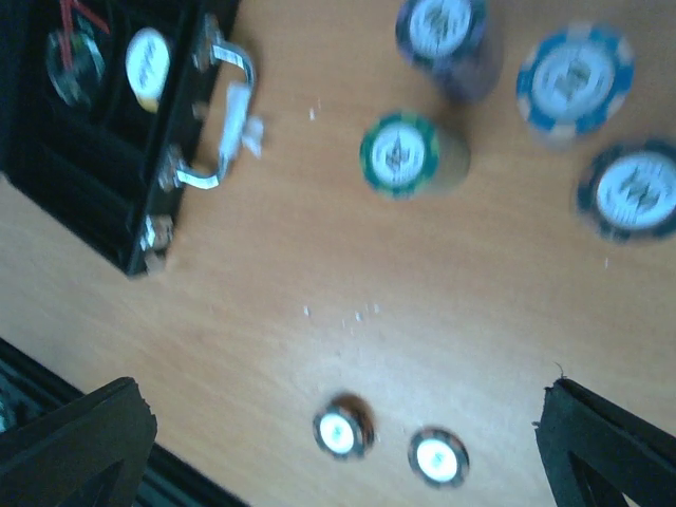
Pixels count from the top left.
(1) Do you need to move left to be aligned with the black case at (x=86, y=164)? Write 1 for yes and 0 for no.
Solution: 1
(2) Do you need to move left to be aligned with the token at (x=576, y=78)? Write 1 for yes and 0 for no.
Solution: 0
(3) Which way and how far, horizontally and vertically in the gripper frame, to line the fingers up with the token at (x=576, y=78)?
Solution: 8.9 cm to the right / 6.4 cm up.
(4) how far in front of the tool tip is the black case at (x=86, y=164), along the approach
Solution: Roughly 30.3 cm.
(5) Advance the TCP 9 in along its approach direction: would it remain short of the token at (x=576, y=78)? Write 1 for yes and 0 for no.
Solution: 0
